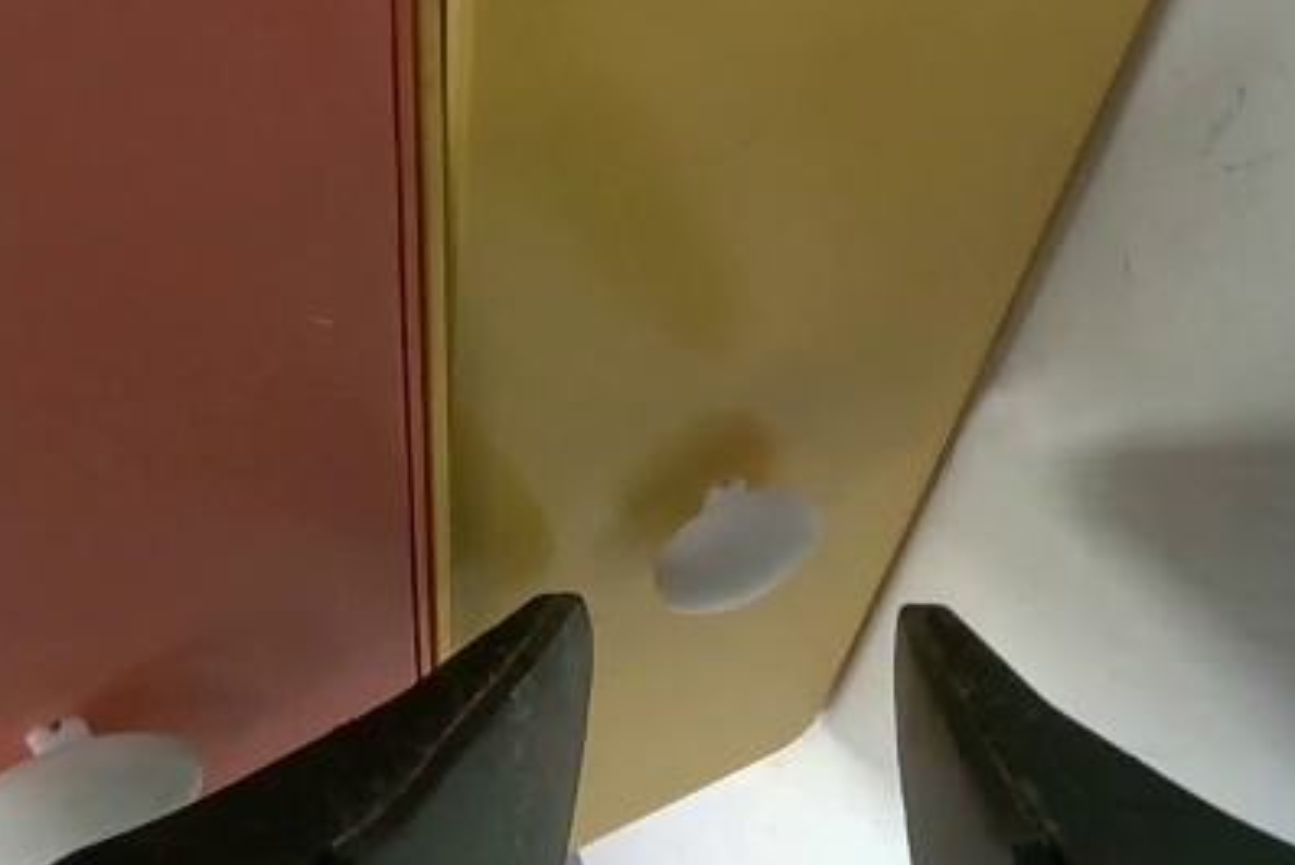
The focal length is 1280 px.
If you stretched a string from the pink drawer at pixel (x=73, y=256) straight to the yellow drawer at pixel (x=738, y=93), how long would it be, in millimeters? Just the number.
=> 48
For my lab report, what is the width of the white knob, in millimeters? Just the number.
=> 21
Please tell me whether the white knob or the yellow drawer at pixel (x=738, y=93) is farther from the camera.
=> white knob
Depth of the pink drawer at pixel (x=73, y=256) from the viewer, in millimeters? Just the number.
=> 78
